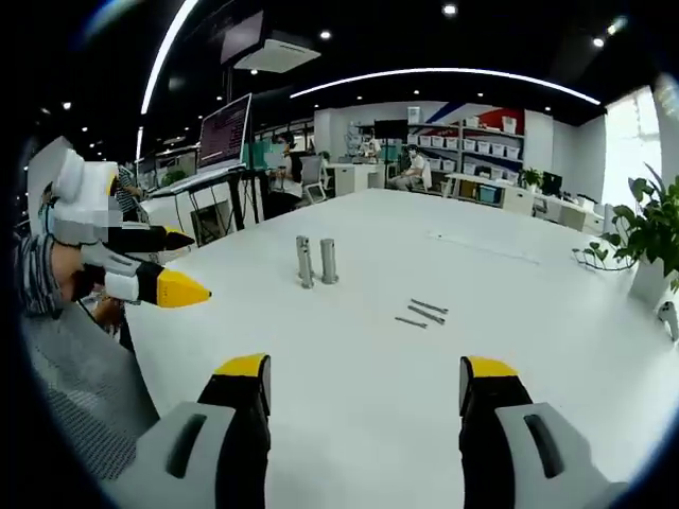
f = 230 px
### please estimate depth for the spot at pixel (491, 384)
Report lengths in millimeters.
97

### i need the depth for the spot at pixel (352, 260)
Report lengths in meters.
0.460

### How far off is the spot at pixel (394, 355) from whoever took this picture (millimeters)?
226

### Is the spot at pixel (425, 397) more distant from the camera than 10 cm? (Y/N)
Y.

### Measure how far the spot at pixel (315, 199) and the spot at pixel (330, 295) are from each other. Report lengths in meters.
2.563

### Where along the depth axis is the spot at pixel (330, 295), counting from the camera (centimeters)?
33.8

